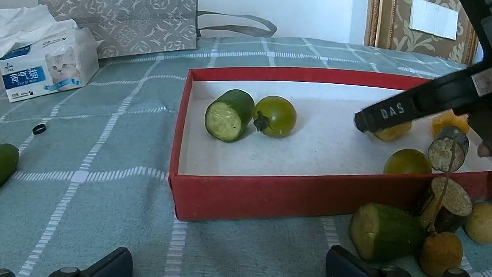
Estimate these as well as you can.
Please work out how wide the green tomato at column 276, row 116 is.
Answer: Somewhere near 3.6 centimeters.
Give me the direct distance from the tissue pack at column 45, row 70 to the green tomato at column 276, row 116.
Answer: Just about 32.2 centimeters.
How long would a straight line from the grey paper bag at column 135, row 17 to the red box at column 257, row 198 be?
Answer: The distance is about 42.7 centimeters.
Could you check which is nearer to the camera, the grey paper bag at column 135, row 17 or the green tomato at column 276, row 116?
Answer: I'd say the green tomato.
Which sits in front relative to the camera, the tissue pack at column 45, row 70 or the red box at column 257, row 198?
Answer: Should be the red box.
